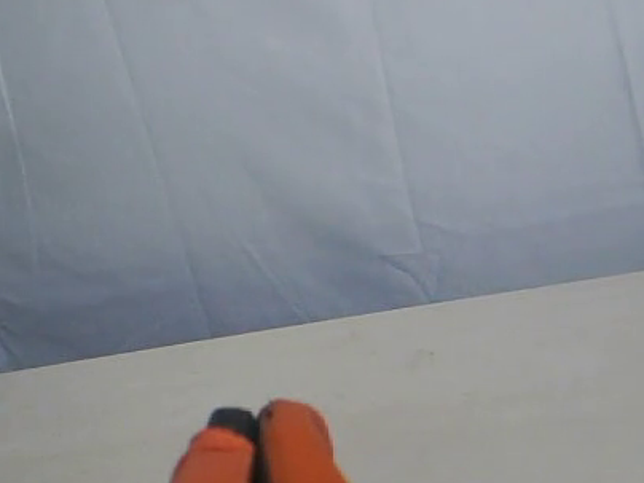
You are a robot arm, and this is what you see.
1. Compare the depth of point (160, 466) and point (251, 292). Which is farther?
Point (251, 292)
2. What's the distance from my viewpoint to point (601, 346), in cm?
58.5 centimeters
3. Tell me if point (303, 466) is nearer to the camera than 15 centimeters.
Yes
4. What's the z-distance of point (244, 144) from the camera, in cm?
78.2 centimeters
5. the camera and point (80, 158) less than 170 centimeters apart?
Yes
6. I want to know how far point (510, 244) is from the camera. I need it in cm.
80.3 centimeters
